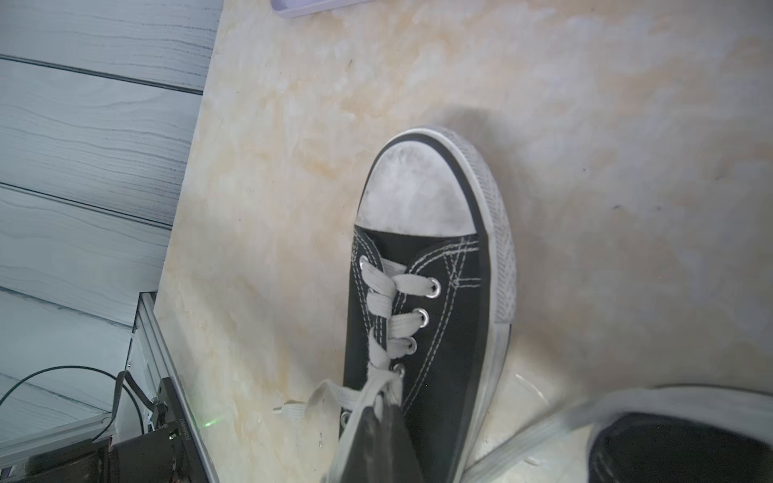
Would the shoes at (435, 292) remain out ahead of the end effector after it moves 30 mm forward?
yes
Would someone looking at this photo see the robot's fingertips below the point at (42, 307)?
Yes.
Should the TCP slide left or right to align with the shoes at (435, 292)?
Hmm, right.
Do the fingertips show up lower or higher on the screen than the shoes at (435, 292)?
In the photo, the fingertips appear lower than the shoes at (435, 292).
